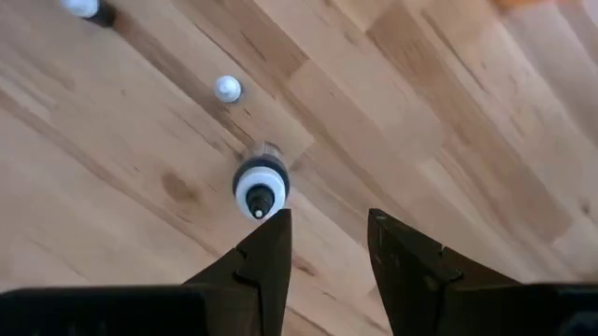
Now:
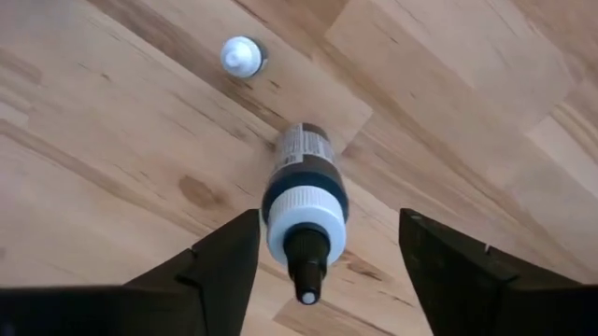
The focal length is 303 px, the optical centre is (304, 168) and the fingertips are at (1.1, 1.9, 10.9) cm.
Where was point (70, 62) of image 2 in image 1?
[99, 77]
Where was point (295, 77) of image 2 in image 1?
[262, 108]
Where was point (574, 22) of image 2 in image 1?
[442, 97]
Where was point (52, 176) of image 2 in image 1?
[58, 163]
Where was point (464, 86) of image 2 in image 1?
[378, 130]
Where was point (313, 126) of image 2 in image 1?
[271, 144]
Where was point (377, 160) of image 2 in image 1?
[316, 176]
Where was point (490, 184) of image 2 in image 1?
[395, 202]
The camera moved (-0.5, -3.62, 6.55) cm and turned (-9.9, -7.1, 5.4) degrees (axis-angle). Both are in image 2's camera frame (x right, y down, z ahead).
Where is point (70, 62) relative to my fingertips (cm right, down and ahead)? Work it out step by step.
Same point in image 1: (99, 77)
Lens distortion: small
Corrected for the turn = (99, 77) rotated by (9.9, 7.1, -5.4) degrees = (130, 44)
Disparity in x = 130 - 70 = 60 px
Pixels from centre = 130 - 304 = -174 px
Depth = (focal length * move right - pixels from centre * move ahead) / disparity = (303 * (-0.5) - (-174) * 6.55) / 60 = (-151.5 - (-1139.7)) / 60 = 988.2 / 60 = 16.5 cm
Right of the camera ~ -12.9 cm
Down from the camera ~ -5.9 cm
From the fingertips = (right, down, depth) - fingertips = (-12.9, -5.9, 16.5) - (1.1, 1.9, 10.9) = (-14.0, -7.8, 5.6) cm
Between the fingers? no
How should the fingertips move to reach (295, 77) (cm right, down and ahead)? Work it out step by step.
Same point in image 1: (262, 108)
Lens distortion: small
Corrected for the turn = (262, 108) rotated by (9.9, 7.1, -5.4) degrees = (291, 55)
Disparity in y = 55 - 77 = -22 px
Pixels from centre = 55 - 168 = -113 px
Depth = (focal length * move down - pixels from centre * move ahead) / disparity = (303 * (-3.62) - (-113) * 6.55) / (-22) = (-1096.86 - (-740.15)) / (-22) = -356.71 / (-22) = 16.2 cm
Right of the camera = (x - centre x) * depth / focal length = (295 - 304) * 16.2 / 303 = -0.5 cm
Down from the camera = (y - centre y) * depth / focal length = (77 - 168) * 16.2 / 303 = -4.9 cm
From the fingertips = (right, down, depth) - fingertips = (-0.5, -4.9, 16.2) - (1.1, 1.9, 10.9) = (-1.6, -6.8, 5.3) cm
Between the fingers? no
